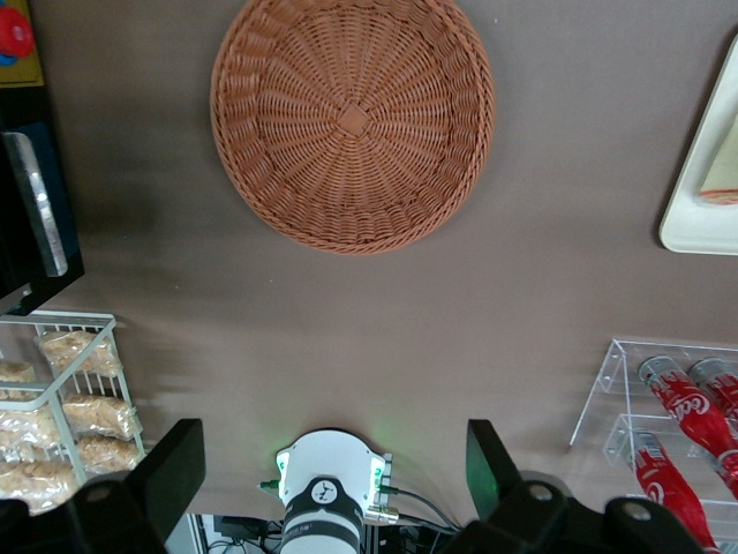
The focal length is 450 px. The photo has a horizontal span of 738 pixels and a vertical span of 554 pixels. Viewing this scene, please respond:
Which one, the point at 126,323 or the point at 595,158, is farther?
the point at 126,323

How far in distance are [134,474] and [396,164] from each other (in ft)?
1.511

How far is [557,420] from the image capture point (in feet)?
2.392

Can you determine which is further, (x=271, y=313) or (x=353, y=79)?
(x=271, y=313)

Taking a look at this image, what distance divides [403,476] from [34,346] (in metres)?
0.640

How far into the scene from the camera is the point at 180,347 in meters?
0.679

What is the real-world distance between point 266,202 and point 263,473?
53.6cm

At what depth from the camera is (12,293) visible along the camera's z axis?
1.517 ft

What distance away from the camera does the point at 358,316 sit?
25.35 inches

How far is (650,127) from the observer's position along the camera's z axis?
1.667 feet

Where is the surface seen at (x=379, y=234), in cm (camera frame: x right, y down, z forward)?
(0.9, -5.7, 53.3)

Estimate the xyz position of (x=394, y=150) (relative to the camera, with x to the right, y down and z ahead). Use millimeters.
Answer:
(26, -153, 517)

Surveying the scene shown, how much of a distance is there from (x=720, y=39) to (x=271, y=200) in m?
0.508

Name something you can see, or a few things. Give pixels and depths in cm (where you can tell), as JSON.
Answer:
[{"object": "sandwich", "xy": [724, 173]}, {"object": "basket", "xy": [353, 120], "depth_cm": 50.5}]

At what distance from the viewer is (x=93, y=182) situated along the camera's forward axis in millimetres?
557

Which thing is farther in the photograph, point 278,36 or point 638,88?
point 638,88

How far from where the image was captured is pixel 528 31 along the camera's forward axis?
1.528 feet

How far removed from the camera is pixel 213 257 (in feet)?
1.983
